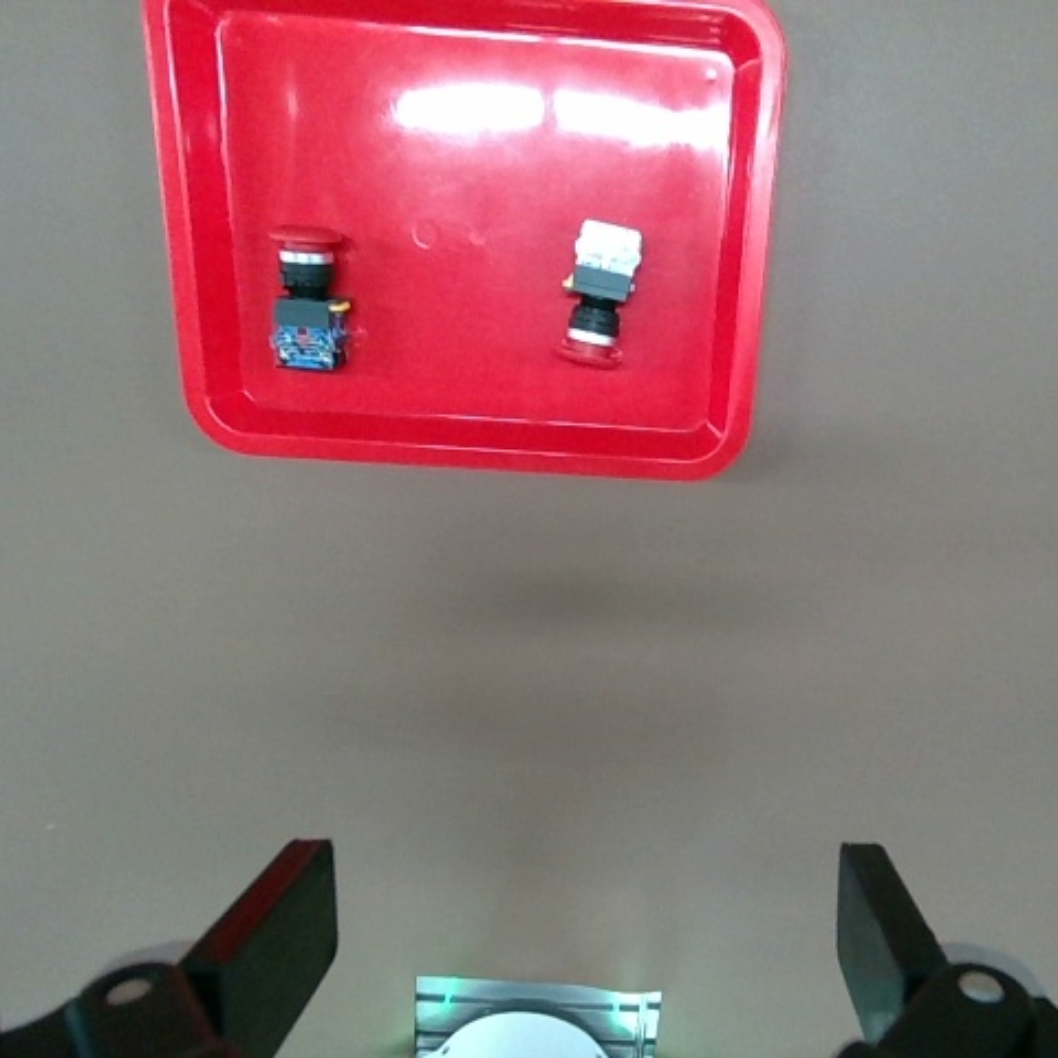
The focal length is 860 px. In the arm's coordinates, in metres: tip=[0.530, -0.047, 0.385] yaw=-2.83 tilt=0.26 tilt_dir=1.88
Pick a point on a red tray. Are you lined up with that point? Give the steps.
Red tray: at (452, 133)
Going straight down, the gripper lands at: (626, 423)
Offset right in the image ≈ -0.093 m
Offset up in the image ≈ 0.167 m
Image right, in the arm's axes = (cos(yaw), sin(yaw)) = (cos(-2.83), sin(-2.83)) = (-0.952, -0.307)
Image up, in the arm's axes = (-sin(yaw), cos(yaw)) = (0.307, -0.952)
Move = offset right · image right + offset up · image up = -0.093 · (-0.952, -0.307) + 0.167 · (0.307, -0.952) = (0.140, -0.130) m
New position = tip + move = (0.530, -0.047) + (0.140, -0.130) = (0.670, -0.177) m
Distance to move = √(0.140² + (-0.130)²) = 0.191 m
Lined up (within 0.02 m)? 0.191 ≥ 0.02, so no
